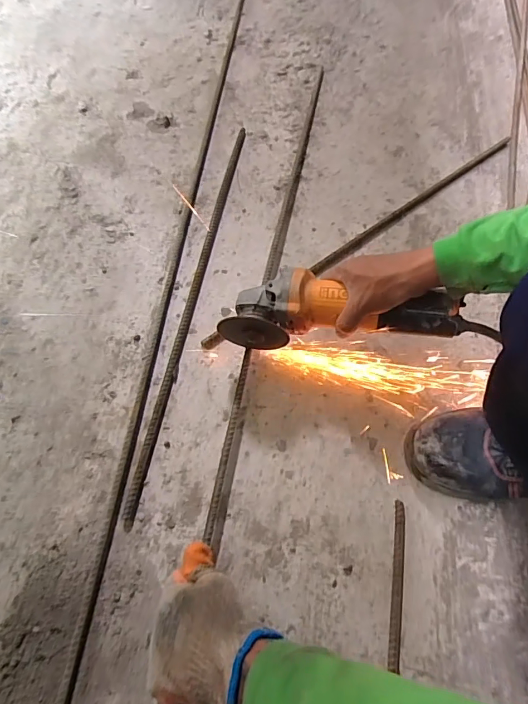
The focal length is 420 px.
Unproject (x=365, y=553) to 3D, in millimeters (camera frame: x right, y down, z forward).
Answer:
(113, 224, 473)

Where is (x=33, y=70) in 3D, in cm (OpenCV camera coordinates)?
(-47.3, -57.6, 87.0)

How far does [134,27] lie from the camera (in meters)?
0.93

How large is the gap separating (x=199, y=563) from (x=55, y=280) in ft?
1.48

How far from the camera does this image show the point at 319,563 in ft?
1.53

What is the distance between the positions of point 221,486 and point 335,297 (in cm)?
25.4

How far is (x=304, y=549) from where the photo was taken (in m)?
0.47

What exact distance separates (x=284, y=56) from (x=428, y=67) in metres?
0.30

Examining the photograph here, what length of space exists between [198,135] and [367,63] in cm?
41.2

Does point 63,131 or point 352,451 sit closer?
point 352,451

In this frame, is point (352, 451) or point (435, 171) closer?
point (352, 451)

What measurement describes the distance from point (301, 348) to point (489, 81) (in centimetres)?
74.0

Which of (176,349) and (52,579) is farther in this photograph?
(176,349)

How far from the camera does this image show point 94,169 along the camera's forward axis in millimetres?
735

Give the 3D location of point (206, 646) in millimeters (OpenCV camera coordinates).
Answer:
(-47, 242, 349)

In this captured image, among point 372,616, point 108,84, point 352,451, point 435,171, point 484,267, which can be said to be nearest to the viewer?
point 484,267

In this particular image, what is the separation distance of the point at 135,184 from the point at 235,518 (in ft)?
1.85

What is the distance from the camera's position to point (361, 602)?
1.483 feet

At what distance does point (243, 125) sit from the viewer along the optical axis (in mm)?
795

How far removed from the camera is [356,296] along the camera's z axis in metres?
0.47

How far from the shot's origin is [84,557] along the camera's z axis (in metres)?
0.46

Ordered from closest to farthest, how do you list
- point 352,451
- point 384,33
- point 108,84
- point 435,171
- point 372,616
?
point 372,616 < point 352,451 < point 435,171 < point 108,84 < point 384,33

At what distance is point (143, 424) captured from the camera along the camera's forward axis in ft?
1.77
